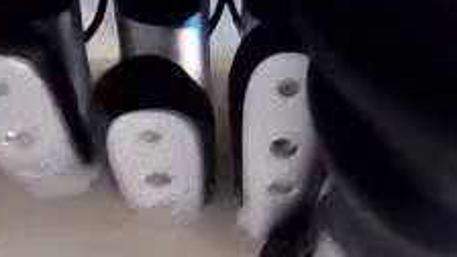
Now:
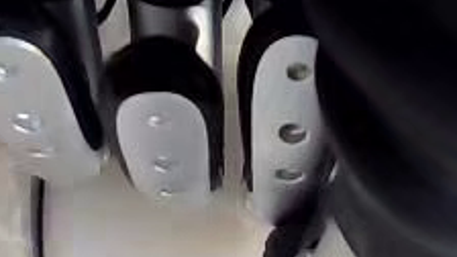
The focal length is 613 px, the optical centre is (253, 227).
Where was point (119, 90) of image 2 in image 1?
moved
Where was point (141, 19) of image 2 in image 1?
on the gripper
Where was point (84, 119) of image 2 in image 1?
on the gripper
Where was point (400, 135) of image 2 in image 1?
on the gripper
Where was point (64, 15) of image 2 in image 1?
on the gripper
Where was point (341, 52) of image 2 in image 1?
on the gripper
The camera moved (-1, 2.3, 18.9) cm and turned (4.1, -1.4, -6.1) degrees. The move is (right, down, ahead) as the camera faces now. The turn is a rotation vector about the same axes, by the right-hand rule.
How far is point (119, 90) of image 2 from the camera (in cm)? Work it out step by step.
In image 1: it moved, so can't triangulate
Estimated depth ≈ 9.3 cm
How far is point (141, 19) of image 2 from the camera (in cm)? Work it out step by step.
In image 1: it moves with the camera, so can't triangulate
Estimated depth ≈ 9.7 cm
